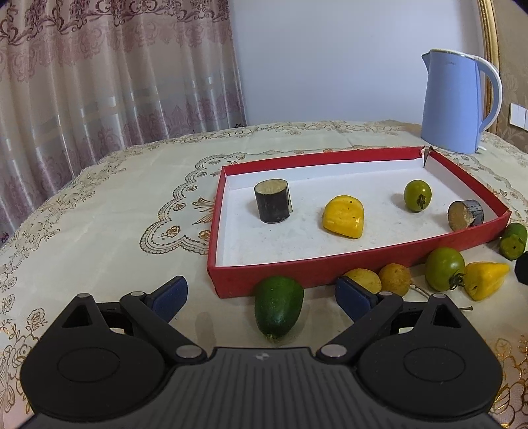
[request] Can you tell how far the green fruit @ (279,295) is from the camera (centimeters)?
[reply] I'd say 14.6 cm.
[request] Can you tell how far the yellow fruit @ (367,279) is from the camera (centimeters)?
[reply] I'd say 15.0 cm.
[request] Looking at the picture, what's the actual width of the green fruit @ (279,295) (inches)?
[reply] It measures about 1.2 in.
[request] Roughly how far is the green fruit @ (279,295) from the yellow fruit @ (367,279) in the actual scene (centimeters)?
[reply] Around 5.9 cm.
